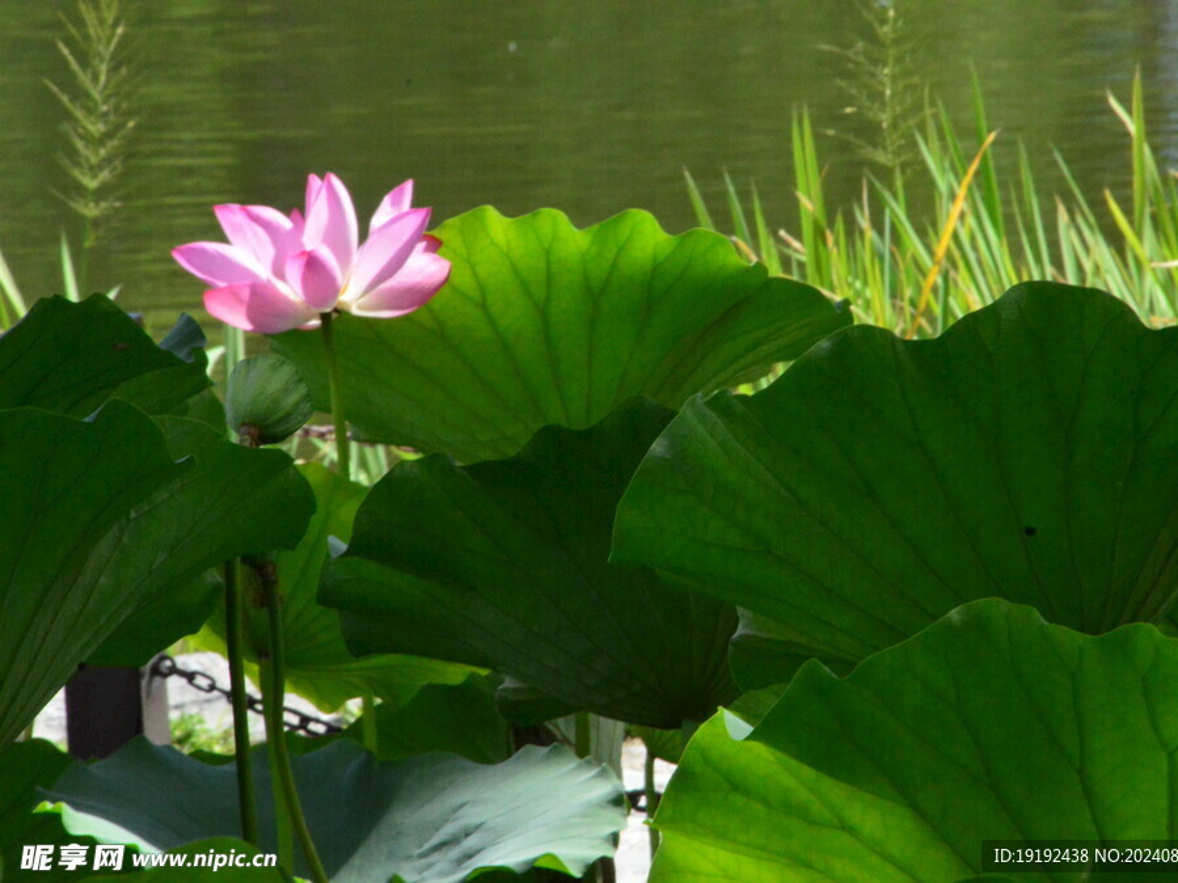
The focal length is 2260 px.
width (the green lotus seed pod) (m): 0.07
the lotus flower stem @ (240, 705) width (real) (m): 0.01
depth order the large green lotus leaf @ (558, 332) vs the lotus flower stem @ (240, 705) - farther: large green lotus leaf
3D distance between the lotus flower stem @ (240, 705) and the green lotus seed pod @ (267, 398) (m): 0.23
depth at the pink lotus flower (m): 1.85
